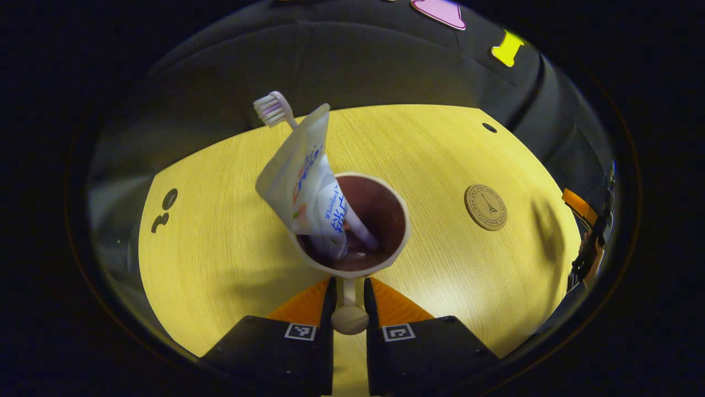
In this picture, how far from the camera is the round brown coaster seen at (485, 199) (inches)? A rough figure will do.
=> 9
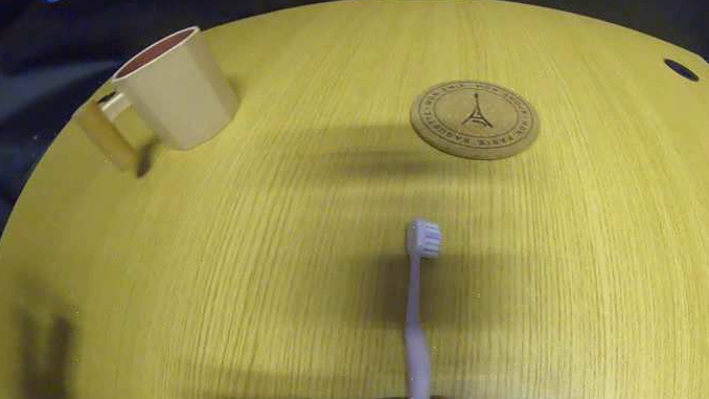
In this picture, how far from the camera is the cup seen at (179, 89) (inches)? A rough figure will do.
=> 8
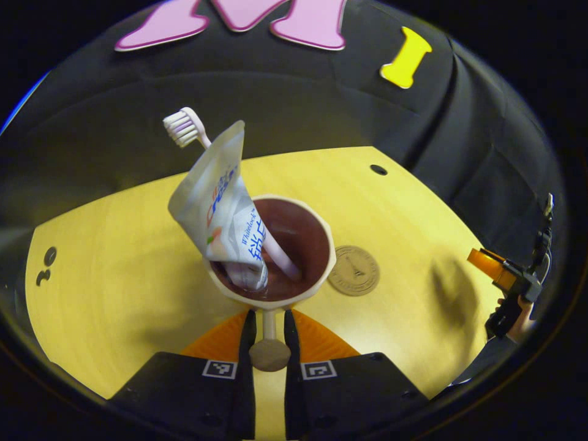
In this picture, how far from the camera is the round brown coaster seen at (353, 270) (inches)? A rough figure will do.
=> 11
